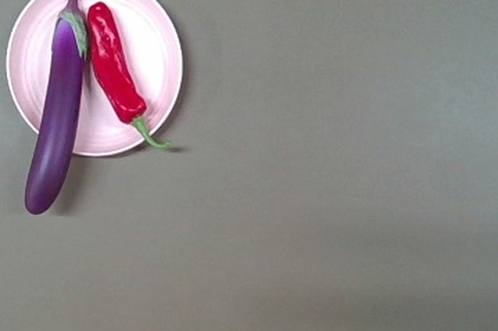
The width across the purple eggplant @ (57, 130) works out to 4 centimeters.
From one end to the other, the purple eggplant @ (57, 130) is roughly 24 centimeters.
